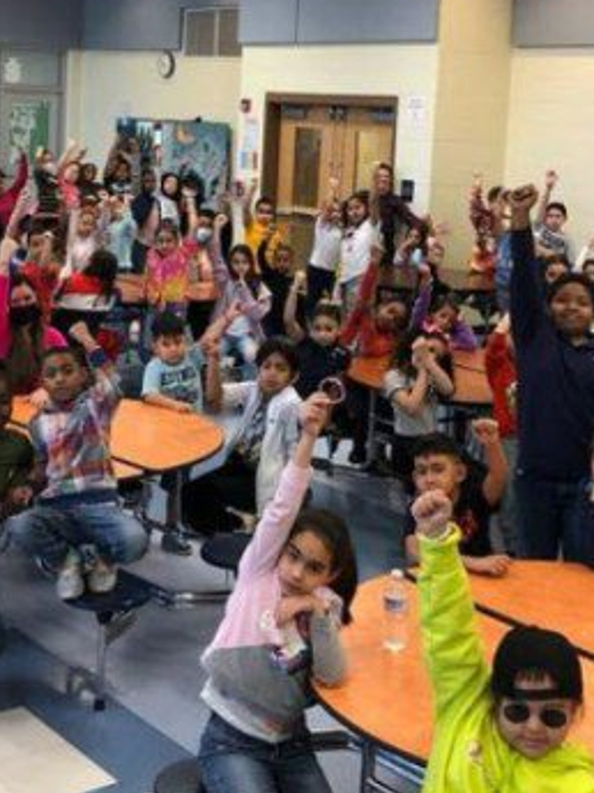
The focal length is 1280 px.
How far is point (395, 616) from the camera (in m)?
3.52
